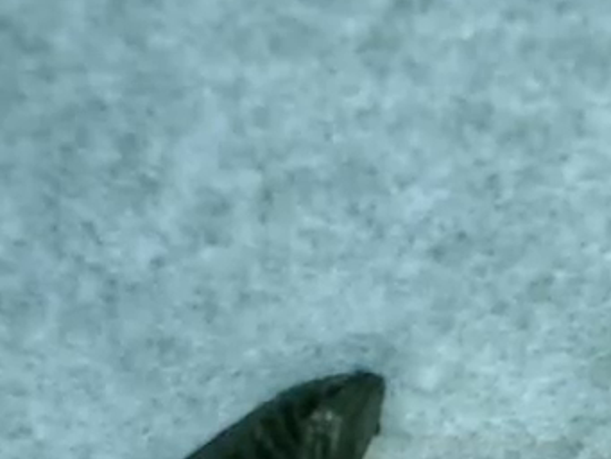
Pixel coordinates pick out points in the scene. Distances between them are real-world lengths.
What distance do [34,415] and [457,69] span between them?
0.074m

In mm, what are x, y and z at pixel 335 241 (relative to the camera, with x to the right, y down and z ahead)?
(3, 1, 92)

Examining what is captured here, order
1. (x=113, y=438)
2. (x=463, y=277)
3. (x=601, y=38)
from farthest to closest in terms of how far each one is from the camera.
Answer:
(x=113, y=438)
(x=463, y=277)
(x=601, y=38)

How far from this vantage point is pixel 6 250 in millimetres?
96

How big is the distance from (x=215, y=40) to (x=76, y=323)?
0.043m

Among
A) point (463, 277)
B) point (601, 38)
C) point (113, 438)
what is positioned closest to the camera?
point (601, 38)

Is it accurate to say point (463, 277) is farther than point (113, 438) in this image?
No

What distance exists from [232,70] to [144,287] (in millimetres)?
31

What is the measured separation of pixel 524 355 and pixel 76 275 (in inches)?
2.20

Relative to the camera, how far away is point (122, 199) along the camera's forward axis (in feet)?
0.295

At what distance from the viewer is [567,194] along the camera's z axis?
0.280 feet

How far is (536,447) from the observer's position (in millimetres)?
114

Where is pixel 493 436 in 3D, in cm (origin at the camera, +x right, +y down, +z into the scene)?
(2.7, 3.0, 11.3)

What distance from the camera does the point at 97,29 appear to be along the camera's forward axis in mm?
78

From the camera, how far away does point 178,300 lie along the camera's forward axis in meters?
0.099

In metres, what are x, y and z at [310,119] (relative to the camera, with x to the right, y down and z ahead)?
(0.001, -0.011, 0.081)

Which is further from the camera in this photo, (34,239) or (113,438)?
(113,438)

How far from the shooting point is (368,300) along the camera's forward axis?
97mm

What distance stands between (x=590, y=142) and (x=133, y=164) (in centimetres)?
4.7

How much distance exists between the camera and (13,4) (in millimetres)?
77

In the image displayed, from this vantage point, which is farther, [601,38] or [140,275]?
[140,275]

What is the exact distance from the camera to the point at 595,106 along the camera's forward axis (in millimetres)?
78

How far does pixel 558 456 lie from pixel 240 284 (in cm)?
5.5
